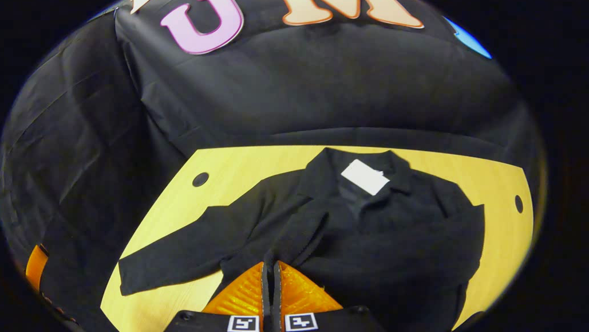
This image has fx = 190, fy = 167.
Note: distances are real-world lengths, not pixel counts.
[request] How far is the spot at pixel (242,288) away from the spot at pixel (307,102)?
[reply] 523 millimeters
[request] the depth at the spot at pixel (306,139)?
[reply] 599 millimeters
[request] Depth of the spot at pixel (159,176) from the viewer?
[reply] 839 millimeters
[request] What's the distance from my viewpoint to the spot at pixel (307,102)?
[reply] 516 millimeters
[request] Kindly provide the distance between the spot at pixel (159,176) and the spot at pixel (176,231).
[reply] 713 millimeters
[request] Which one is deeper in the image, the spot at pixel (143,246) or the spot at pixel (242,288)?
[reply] the spot at pixel (143,246)
